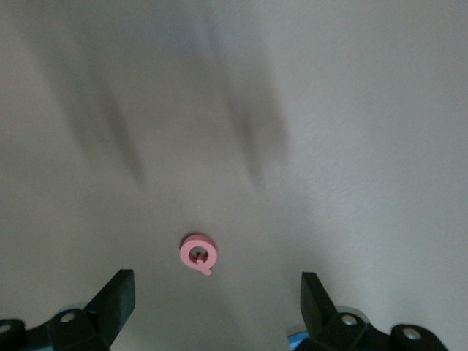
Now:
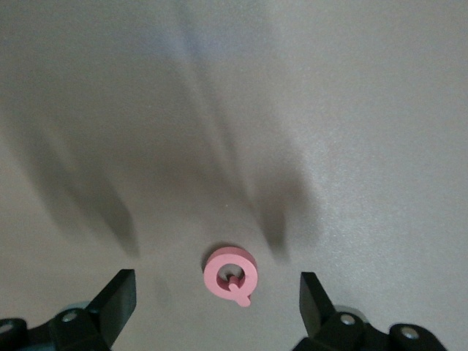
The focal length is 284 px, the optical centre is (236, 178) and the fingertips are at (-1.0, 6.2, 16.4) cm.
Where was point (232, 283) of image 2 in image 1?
[200, 259]
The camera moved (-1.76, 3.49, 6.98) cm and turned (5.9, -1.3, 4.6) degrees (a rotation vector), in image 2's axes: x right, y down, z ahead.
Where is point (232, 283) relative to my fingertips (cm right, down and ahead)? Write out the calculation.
In image 1: (200, 259)
Lens distortion: small
Corrected for the turn = (200, 259) rotated by (-5.9, 1.3, -4.6) degrees = (213, 294)
Parallax in x = 213 - 232 = -19 px
Pixels from centre = 213 - 236 = -23 px
Depth = (focal length * move right - pixels from centre * move ahead) / parallax = (284 * (-1.76) - (-23) * 6.98) / (-19) = (-499.84 - (-160.54)) / (-19) = -339.3 / (-19) = 17.9 cm
Right of the camera = (x - centre x) * depth / focal length = (232 - 236) * 17.9 / 284 = -0.3 cm
Down from the camera = (y - centre y) * depth / focal length = (283 - 178) * 17.9 / 284 = 6.6 cm
Offset = (right, down, depth) - fingertips = (-0.3, 6.6, 17.9) - (-1.0, 6.2, 16.4) = (0.7, 0.4, 1.5) cm
If I closed now, would that point be between the fingertips? maybe
